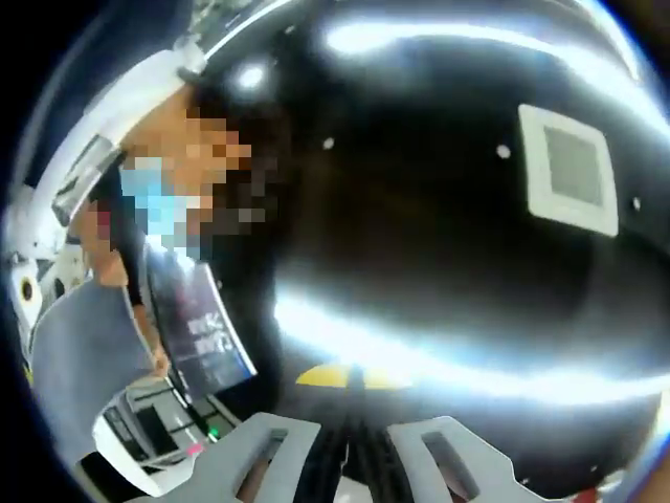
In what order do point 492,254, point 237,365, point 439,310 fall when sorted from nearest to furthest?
point 237,365 < point 492,254 < point 439,310

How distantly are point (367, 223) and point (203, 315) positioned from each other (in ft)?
4.463

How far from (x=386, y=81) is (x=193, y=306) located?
7.000 feet

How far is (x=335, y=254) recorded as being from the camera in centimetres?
193.1

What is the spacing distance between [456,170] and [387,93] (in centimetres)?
88.5

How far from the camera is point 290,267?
7.073 ft

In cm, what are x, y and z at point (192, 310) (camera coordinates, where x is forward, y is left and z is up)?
(77.3, 68.7, -21.4)

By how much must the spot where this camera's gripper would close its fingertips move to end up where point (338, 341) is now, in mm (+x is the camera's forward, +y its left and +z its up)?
(1772, 110, -655)

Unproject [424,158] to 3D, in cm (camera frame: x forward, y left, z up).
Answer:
(148.1, -56.3, 77.6)

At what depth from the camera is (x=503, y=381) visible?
1242 mm

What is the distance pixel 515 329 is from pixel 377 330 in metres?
1.193

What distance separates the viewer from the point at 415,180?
154.9cm

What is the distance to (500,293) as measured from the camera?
138.7 cm

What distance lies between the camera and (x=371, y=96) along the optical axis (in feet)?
5.019

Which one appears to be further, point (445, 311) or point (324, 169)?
point (324, 169)

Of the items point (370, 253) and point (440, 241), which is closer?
point (440, 241)

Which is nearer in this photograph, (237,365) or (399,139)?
(237,365)

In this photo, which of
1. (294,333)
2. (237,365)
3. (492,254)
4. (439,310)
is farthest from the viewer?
(294,333)

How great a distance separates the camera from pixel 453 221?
4.858ft

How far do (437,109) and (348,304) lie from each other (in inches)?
71.36

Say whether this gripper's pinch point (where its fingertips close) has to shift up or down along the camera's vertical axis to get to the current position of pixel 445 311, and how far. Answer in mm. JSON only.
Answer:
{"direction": "down", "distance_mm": 337}

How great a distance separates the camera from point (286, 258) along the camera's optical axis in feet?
7.076

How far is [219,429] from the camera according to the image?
2.437 metres

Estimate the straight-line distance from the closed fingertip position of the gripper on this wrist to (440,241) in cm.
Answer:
158.0

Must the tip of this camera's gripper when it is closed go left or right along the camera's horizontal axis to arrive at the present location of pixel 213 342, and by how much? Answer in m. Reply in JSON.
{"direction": "left", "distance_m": 0.584}

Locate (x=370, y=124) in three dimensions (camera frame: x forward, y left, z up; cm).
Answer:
(159.6, -16.9, 114.8)

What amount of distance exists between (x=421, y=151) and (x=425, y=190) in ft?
1.016
